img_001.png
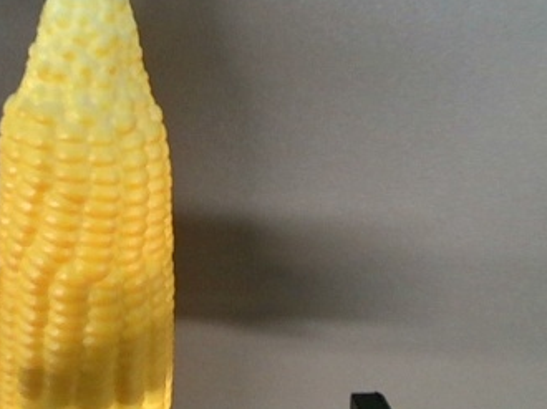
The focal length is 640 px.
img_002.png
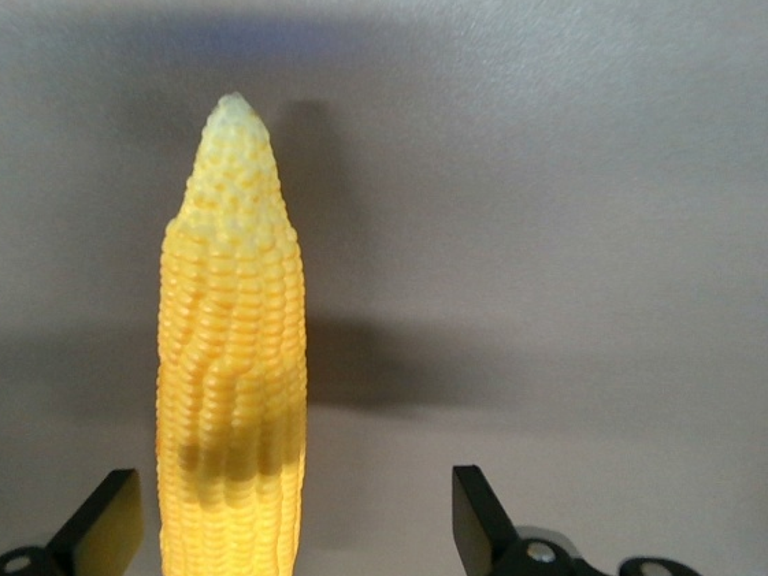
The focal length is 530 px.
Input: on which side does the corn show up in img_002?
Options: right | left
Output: left
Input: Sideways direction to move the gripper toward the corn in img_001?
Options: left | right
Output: left
